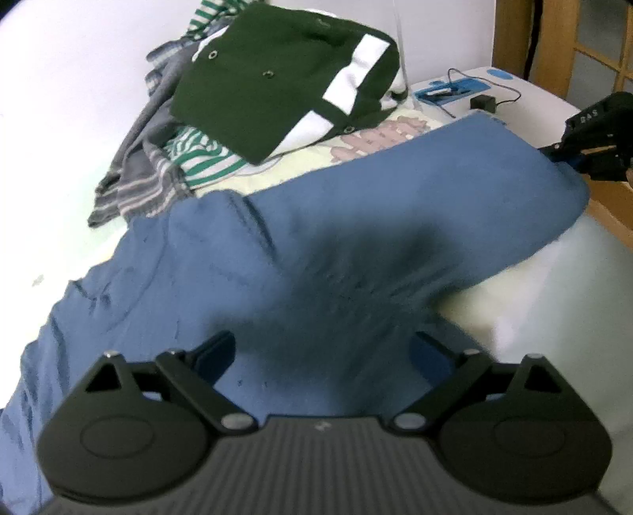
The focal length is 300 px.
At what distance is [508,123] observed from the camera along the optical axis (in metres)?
0.519

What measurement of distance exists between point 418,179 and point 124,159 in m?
0.373

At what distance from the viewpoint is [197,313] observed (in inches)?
7.15

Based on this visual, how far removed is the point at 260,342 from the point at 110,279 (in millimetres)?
167

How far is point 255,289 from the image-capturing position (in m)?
0.180

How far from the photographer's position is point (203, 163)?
28.0cm

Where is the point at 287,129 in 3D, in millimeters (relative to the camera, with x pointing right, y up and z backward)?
(-38, 133, -269)

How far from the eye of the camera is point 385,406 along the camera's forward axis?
5.42 inches

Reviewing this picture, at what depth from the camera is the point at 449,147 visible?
0.215 meters

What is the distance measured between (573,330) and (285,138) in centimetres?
29.4

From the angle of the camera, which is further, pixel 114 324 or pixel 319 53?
pixel 319 53

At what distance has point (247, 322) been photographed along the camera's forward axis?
0.561 ft

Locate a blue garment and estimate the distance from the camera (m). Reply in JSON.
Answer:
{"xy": [316, 237], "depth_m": 0.204}

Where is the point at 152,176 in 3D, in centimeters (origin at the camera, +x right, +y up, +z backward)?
(-20.5, 10.5, -29.7)

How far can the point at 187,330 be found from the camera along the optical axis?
177mm

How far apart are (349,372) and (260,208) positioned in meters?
0.150

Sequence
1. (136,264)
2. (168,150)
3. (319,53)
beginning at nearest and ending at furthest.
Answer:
(136,264) → (319,53) → (168,150)

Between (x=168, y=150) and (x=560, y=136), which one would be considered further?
(x=560, y=136)
